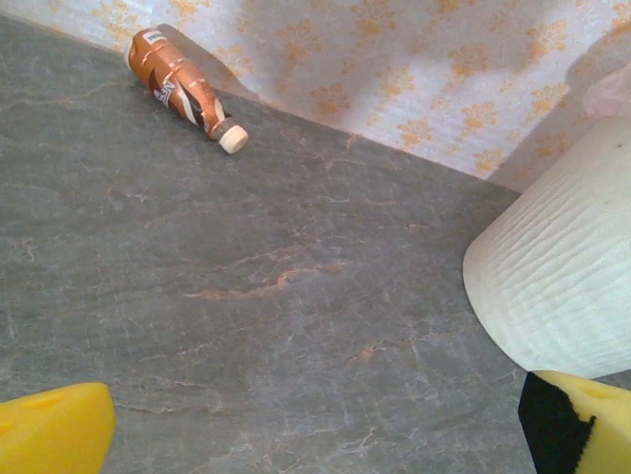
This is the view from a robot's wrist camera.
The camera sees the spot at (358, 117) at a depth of 61.5 cm.
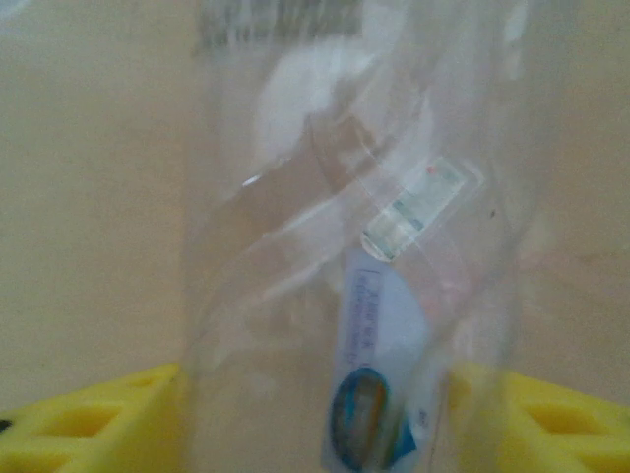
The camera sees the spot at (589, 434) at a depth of 6.3 cm.
